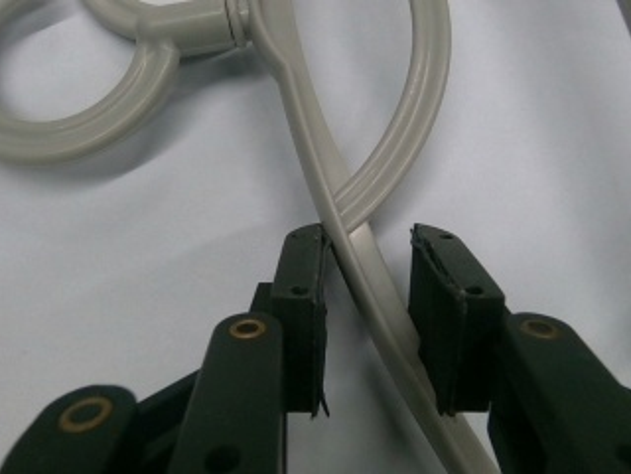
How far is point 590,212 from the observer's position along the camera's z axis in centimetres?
12.3

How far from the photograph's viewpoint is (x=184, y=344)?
0.105 meters

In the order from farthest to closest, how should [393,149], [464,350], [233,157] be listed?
1. [233,157]
2. [393,149]
3. [464,350]

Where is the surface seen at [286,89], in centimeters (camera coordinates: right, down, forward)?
(-0.6, -3.4, 9.8)

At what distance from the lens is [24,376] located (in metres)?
0.100

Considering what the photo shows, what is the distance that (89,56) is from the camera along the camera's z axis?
0.412 feet

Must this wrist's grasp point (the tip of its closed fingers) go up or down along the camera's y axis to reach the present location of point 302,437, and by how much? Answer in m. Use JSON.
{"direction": "down", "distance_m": 0.037}

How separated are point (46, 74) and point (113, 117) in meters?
0.045

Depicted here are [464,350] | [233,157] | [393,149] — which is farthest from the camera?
[233,157]

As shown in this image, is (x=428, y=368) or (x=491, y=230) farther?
(x=491, y=230)

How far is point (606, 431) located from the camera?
0.050 m

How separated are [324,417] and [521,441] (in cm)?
4.6

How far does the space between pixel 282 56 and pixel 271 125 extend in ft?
0.053

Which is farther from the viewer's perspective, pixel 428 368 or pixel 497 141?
pixel 497 141

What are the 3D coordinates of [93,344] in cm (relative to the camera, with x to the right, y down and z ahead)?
(-5.3, 2.6, 10.3)

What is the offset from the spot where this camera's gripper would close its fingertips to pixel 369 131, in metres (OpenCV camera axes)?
(0.003, -0.036, 0.001)

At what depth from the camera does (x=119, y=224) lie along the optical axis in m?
0.112

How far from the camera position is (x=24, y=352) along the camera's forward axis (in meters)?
0.101

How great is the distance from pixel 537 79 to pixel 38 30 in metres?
0.154

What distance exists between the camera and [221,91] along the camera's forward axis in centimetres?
10.8

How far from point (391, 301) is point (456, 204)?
0.046 meters

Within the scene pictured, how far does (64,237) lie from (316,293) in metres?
0.075

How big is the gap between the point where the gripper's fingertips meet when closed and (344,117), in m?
0.040

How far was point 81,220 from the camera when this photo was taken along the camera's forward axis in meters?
0.111

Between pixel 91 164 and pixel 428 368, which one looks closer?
pixel 428 368

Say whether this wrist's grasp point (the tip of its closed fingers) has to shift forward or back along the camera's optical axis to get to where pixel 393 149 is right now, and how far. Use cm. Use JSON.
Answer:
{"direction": "back", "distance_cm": 1.9}

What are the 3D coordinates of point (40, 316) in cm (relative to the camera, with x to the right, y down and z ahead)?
(-6.6, 1.9, 10.4)
